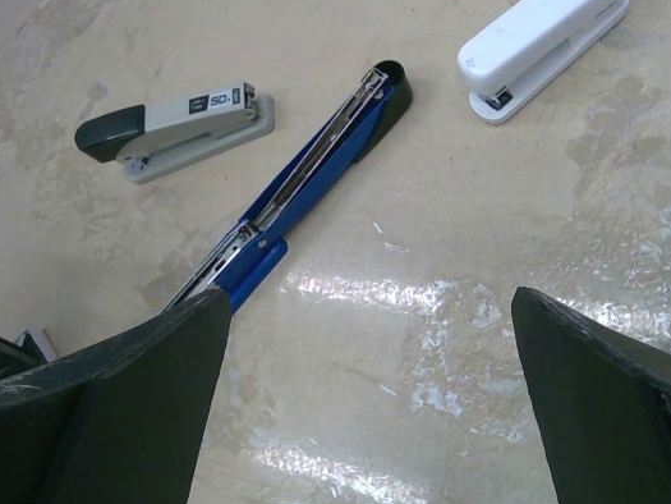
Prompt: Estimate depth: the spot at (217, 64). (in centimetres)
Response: approx. 43.2 cm

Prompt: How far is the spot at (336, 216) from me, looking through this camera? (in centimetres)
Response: approx. 33.7 cm

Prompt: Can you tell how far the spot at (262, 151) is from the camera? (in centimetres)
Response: approx. 38.3 cm

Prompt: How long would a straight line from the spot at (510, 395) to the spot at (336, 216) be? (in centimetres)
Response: approx. 15.5 cm

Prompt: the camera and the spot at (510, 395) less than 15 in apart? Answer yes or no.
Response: yes

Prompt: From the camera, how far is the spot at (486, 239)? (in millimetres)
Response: approx. 284 mm

